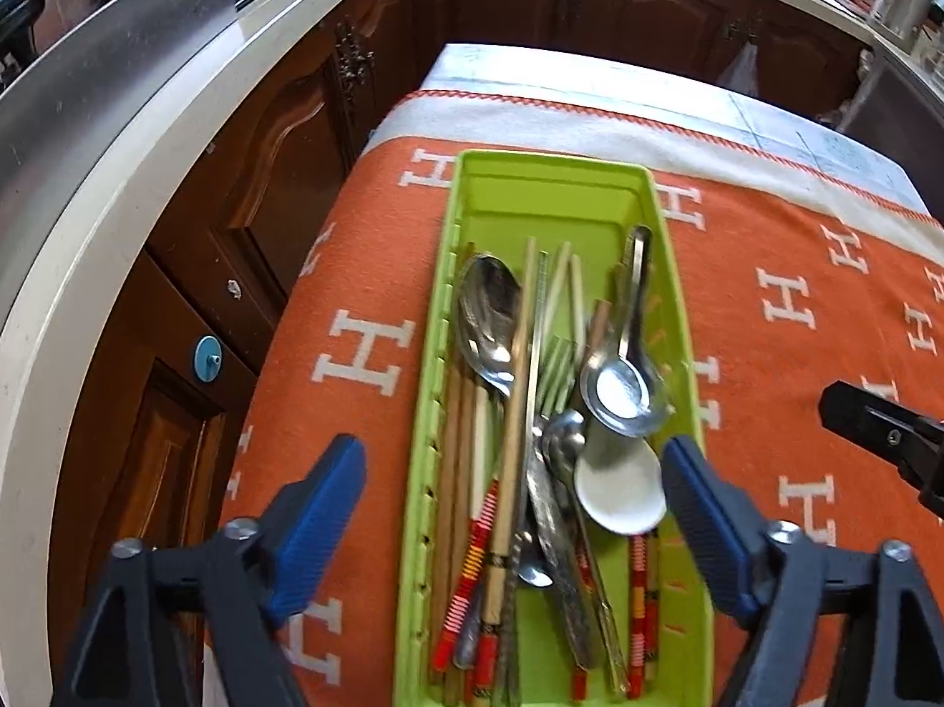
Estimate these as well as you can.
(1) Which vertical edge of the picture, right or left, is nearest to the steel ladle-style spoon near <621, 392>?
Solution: Right.
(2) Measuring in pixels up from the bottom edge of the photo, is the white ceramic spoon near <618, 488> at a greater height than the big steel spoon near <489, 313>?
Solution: No.
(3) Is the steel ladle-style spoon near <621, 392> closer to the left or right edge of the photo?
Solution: Right.
